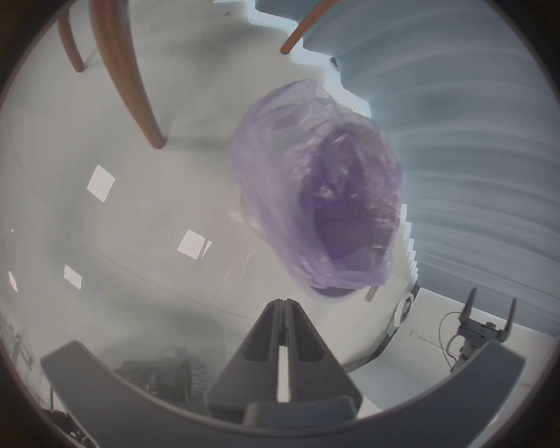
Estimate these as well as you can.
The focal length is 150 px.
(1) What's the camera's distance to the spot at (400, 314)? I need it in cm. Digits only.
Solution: 116.9
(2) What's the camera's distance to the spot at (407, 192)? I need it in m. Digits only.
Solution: 0.627
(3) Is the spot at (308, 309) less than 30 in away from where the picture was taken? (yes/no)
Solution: yes
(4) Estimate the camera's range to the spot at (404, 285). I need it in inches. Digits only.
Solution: 45.7
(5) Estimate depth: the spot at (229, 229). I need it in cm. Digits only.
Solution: 33.0
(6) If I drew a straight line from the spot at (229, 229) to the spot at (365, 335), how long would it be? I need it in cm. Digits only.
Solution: 132.5
